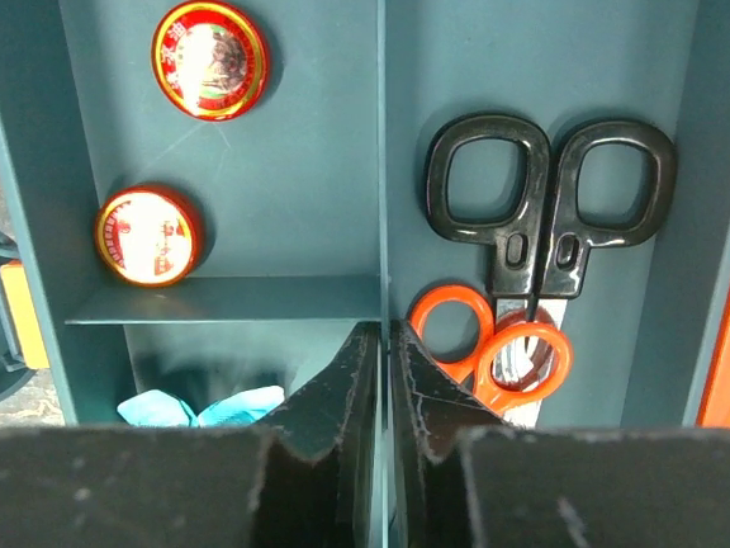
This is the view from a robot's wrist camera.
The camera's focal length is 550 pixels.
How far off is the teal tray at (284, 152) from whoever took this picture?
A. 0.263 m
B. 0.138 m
B.

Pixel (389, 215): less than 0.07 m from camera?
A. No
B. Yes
A.

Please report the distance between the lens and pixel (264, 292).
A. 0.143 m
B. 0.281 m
A.

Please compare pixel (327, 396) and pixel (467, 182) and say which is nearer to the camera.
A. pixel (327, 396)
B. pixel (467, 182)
A.

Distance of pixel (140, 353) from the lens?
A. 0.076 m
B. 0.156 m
B.

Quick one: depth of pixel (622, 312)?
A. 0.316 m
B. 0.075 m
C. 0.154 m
C.

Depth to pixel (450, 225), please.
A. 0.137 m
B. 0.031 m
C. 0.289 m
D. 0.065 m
A.

